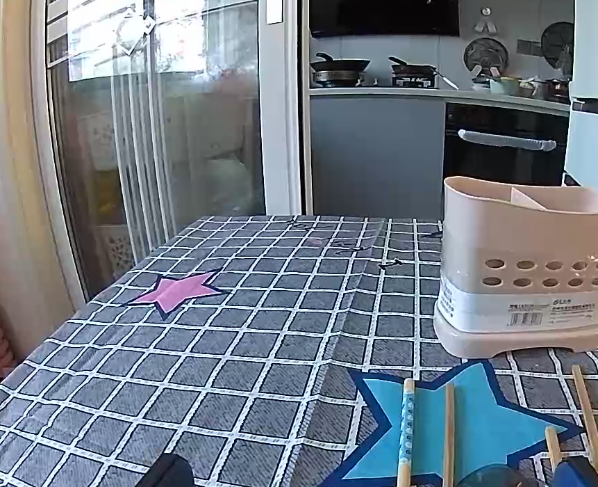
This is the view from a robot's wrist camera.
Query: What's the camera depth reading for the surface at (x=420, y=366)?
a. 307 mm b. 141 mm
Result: a
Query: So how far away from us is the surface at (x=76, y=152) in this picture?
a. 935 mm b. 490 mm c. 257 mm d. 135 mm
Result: a
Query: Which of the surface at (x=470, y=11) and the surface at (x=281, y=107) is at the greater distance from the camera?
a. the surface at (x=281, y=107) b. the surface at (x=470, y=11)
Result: b
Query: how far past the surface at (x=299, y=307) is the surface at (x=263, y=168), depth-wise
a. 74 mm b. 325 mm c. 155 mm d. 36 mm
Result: b
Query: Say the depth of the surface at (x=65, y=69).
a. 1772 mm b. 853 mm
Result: b
